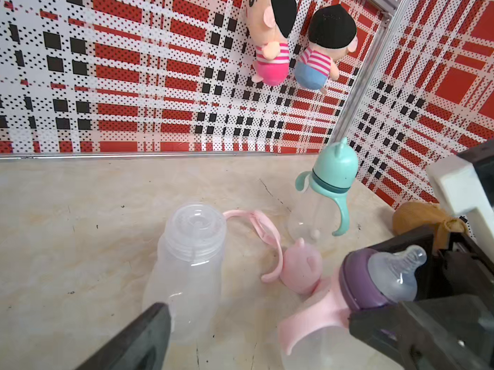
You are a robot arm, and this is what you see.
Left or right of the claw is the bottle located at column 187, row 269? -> From the hand's current position, the bottle located at column 187, row 269 is to the left.
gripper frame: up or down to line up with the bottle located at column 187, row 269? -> In the tool frame, pointing straight at the bottle located at column 187, row 269 requires the gripper to move down.
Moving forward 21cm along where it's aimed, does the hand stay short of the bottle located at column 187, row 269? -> no
